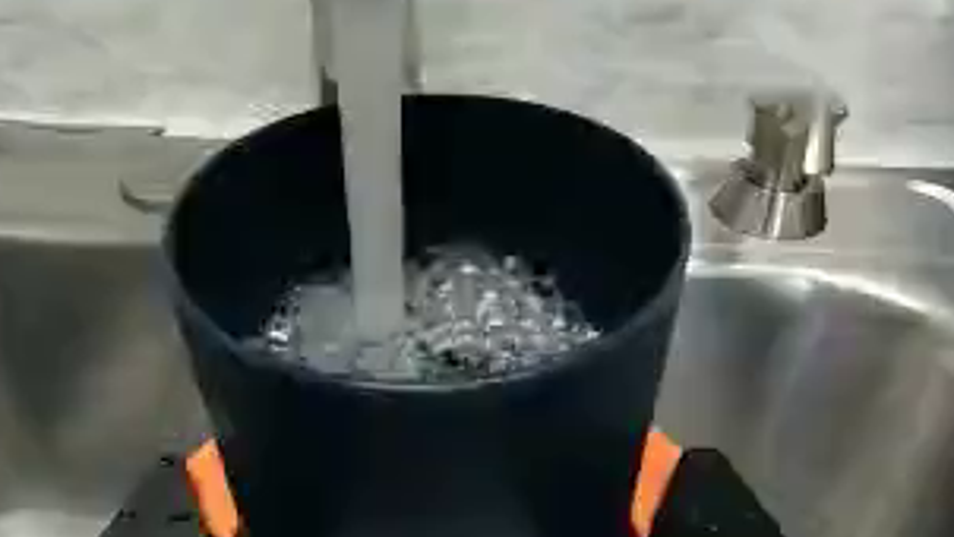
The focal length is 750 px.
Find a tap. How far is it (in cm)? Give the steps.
Pixel: (769, 194)
Edge pixels: (764, 235), (790, 91)
Span in pixels = √((790 − 764)² + (235 − 91)²) = 146 px
Physical span ≈ 6.4 cm
Depth = focal length × physical span / span in pixels = 750 × 6.4 / 146 = 32.9 cm
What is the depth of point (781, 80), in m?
0.405
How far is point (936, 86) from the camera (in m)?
0.399
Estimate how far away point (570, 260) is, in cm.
13.2
